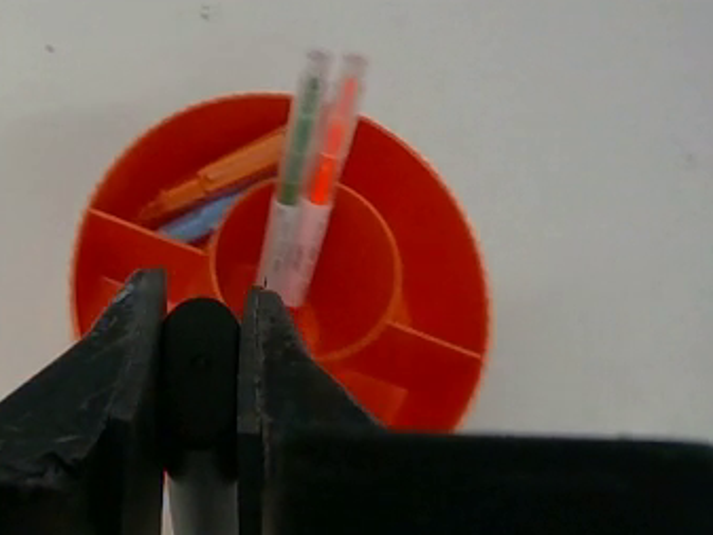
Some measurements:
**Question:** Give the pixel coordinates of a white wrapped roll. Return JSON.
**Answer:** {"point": null}

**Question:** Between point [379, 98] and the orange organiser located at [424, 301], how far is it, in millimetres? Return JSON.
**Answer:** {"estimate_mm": 145}

